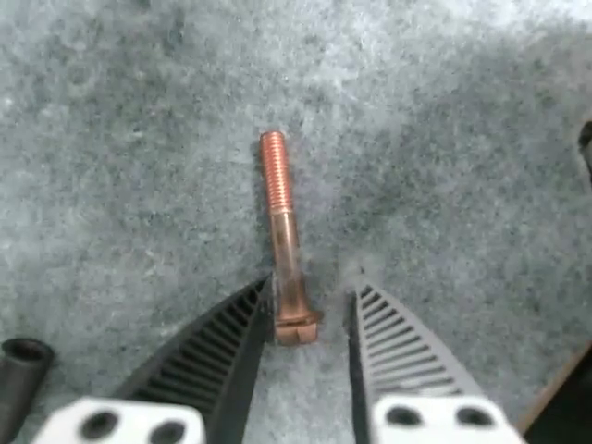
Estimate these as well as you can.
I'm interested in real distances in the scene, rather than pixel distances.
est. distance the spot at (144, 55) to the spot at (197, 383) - 0.122 meters
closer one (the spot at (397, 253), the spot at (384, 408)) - the spot at (384, 408)
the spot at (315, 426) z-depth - 0.152 meters
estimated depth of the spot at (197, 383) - 0.088 meters
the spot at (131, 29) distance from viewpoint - 0.156 meters
